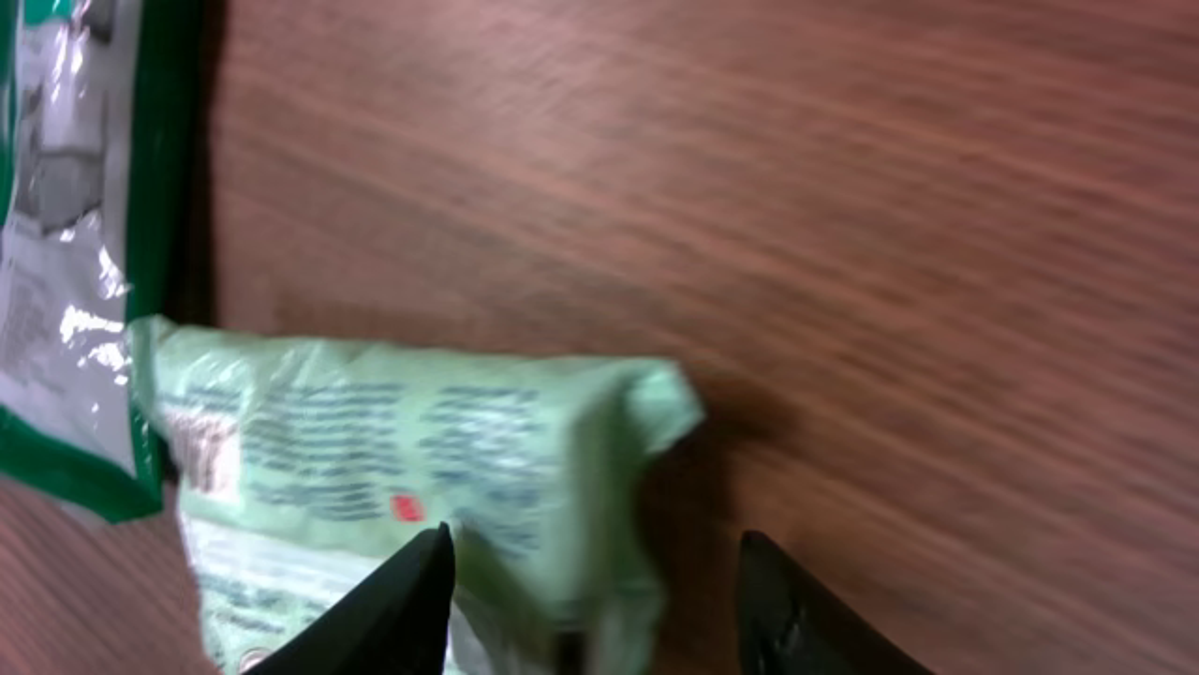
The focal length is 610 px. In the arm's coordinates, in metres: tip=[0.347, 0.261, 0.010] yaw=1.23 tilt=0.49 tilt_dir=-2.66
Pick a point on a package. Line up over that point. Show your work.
Package: pixel (98, 55)
Going straight down, the gripper lands at: (592, 559)
Gap right in the image ~ -0.118 m
Gap up in the image ~ 0.092 m
Image right, in the arm's axes = (cos(yaw), sin(yaw)) = (cos(1.23), sin(1.23)) = (0.334, 0.942)
Image up, in the arm's axes = (-sin(yaw), cos(yaw)) = (-0.942, 0.334)
Move = gap right * image right + gap up * image up = -0.118 * (0.334, 0.942) + 0.092 * (-0.942, 0.334) = (-0.126, -0.080) m
New position = tip + move = (0.347, 0.261) + (-0.126, -0.080) = (0.221, 0.181) m
Distance to move = sqrt((-0.126)**2 + (-0.080)**2) = 0.149 m
Already lined up (within 0.02 m)? 0.149 >= 0.02, so no
